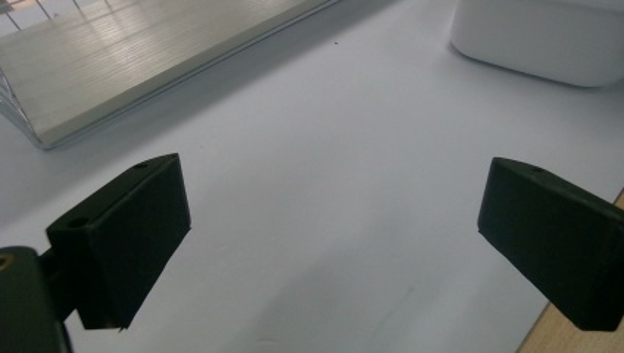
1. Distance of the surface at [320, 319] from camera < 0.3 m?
yep
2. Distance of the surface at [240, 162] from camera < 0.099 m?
nope
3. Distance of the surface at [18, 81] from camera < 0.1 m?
nope
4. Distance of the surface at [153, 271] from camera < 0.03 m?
nope
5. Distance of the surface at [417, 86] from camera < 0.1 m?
nope
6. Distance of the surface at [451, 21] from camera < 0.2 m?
nope
